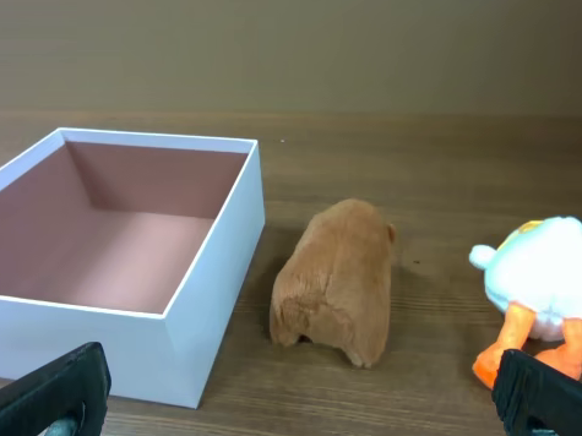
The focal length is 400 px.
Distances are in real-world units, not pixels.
The distance separating the point at (251, 142) and the point at (108, 82) is roughly 0.393 m.
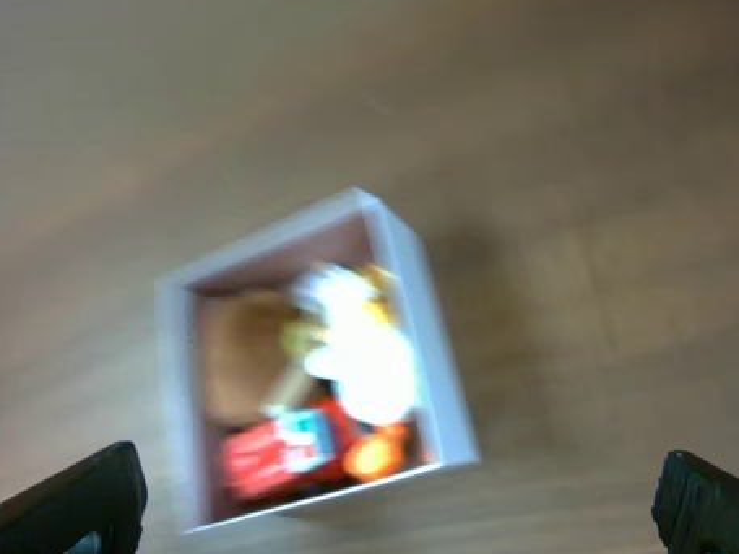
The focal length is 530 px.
The distance separating the point at (86, 449) and the point at (553, 522) is roughly 0.456 m.
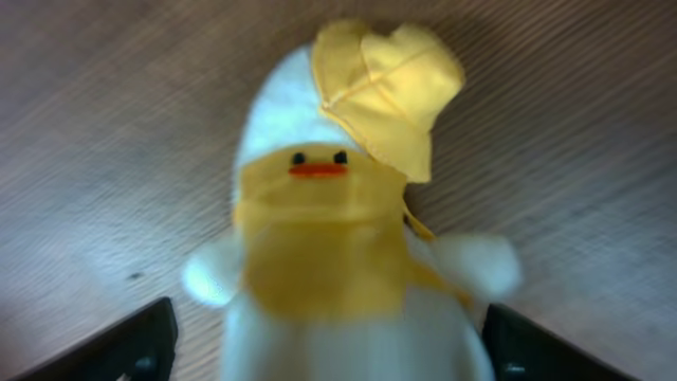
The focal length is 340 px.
The distance separating the point at (62, 188) and the point at (162, 16) is roughly 0.084 m.
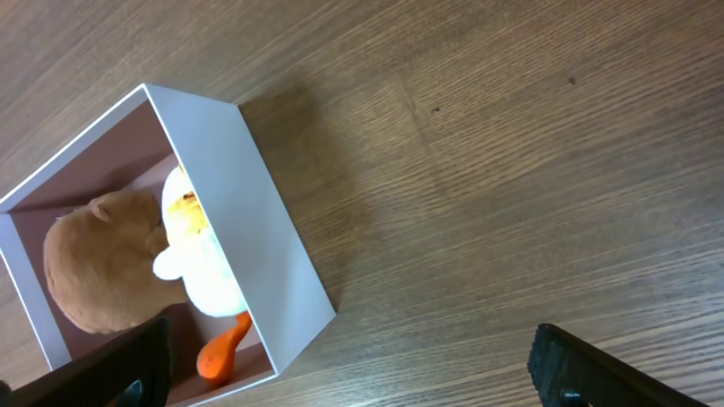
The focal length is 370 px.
The distance separating the point at (531, 130) and the point at (449, 340) is roughly 0.161 m.
